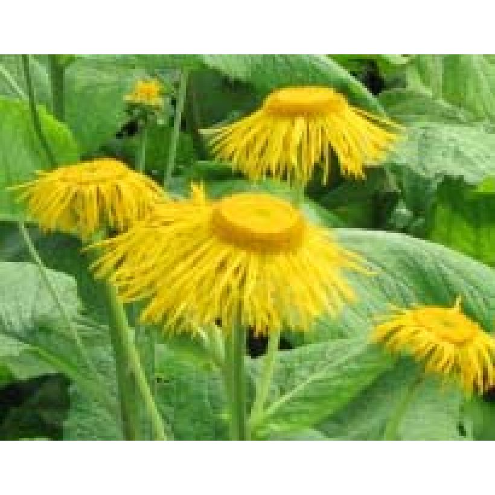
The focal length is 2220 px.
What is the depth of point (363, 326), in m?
0.962
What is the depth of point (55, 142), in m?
1.007
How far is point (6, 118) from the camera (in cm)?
101.4
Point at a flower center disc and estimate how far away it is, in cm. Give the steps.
Pixel: (258, 223)
Edges: (213, 213), (303, 231)
Size in pixels = sqrt((303 - 213)^2 + (231 - 213)^2) = 92 px
Physical size: about 3.1 cm
Depth = focal length * physical size / size in pixels = 2220 * 3.1 / 92 = 74.8 cm
